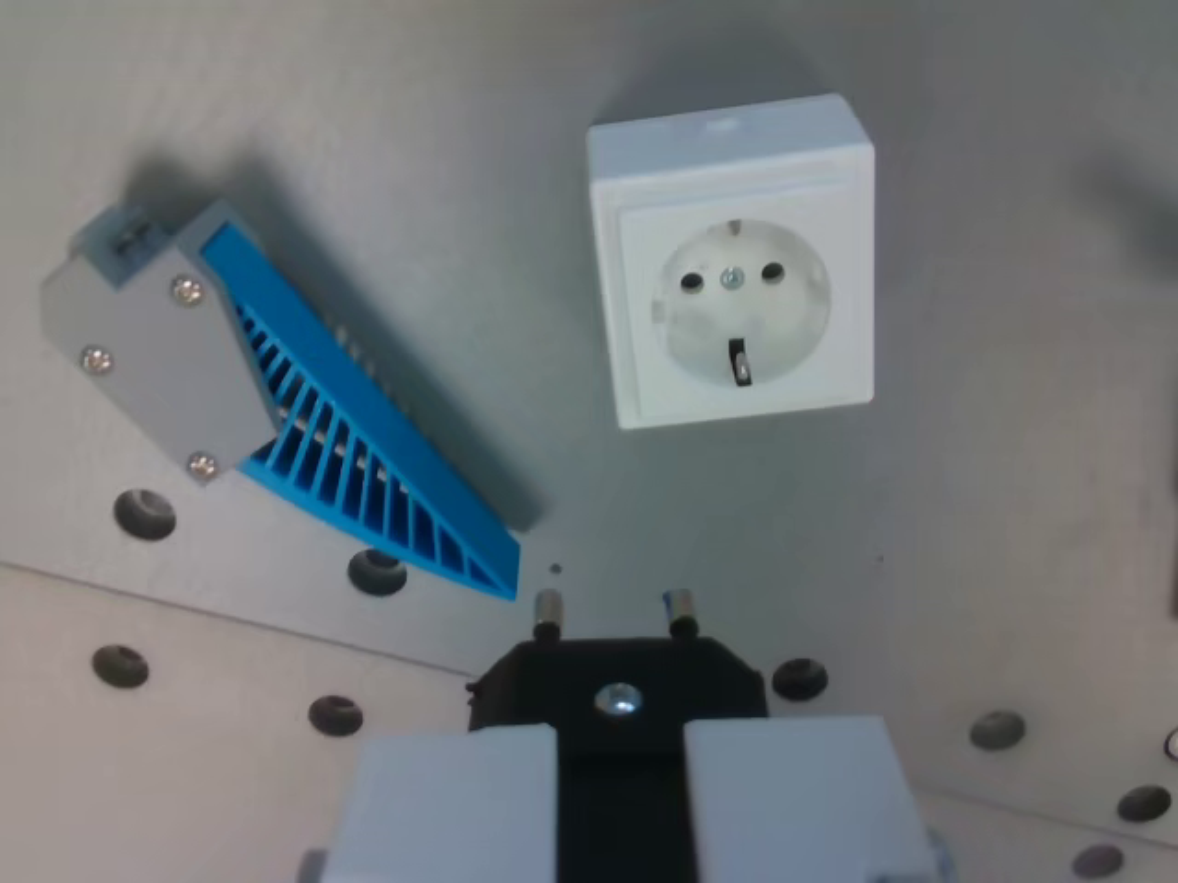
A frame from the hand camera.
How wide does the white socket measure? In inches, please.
It's about 2.4 in across.
